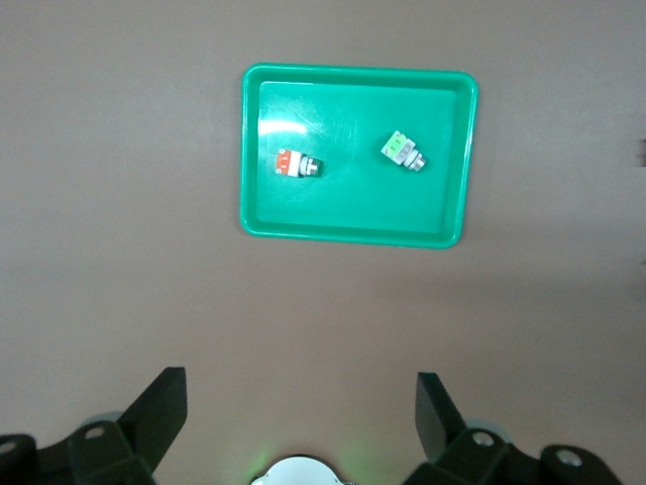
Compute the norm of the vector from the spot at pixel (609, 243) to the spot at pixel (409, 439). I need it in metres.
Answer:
around 0.461 meters
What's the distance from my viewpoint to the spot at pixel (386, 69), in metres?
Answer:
around 0.549 meters
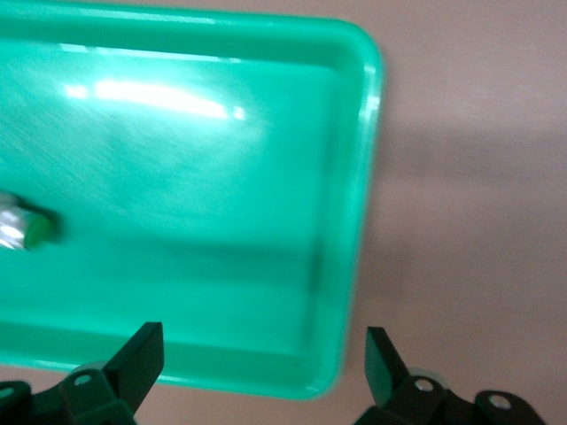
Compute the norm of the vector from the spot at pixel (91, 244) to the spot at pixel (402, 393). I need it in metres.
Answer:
around 0.238 meters
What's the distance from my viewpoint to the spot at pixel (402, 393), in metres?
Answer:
around 0.102 meters
